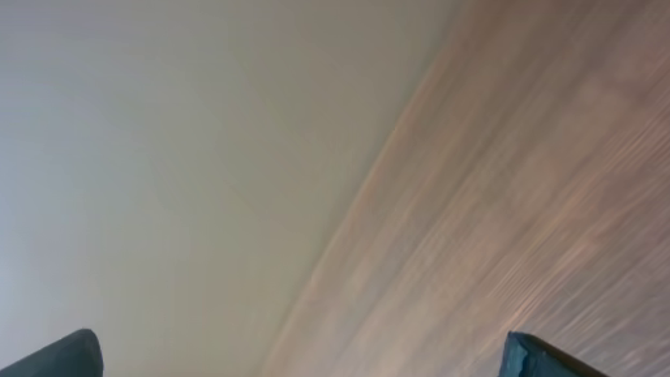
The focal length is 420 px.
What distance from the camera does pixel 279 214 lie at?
69.3 centimetres

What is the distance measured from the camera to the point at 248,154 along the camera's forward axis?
0.64 m

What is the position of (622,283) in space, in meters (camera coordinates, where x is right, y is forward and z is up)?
(0.146, 0.223, -0.049)

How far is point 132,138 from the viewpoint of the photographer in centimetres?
61.0

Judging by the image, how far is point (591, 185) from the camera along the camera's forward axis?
0.26m

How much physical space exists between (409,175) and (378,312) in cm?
16.3

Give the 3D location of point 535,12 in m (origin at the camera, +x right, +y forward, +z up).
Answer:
(0.176, 0.387, 0.156)

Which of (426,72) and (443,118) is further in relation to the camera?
(426,72)

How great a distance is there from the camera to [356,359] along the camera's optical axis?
0.47 m

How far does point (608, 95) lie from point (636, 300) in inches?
5.19

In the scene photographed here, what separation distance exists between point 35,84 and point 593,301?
2.218 ft

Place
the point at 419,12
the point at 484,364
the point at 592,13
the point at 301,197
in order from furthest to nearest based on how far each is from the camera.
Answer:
the point at 301,197 > the point at 419,12 > the point at 592,13 > the point at 484,364

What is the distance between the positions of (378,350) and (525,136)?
24.6cm

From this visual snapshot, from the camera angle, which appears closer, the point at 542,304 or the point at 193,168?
the point at 542,304

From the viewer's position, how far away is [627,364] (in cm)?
20.6

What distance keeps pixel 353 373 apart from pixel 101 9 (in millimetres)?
542

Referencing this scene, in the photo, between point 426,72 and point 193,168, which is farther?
point 193,168

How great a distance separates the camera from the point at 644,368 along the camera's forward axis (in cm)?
19.9

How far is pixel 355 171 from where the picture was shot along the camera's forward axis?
665 mm

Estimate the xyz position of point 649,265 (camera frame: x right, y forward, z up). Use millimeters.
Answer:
(153, 214, -38)

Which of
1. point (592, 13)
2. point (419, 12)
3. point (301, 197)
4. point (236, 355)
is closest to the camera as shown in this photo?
point (592, 13)

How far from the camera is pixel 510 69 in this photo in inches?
15.30

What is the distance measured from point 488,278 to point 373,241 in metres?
0.23
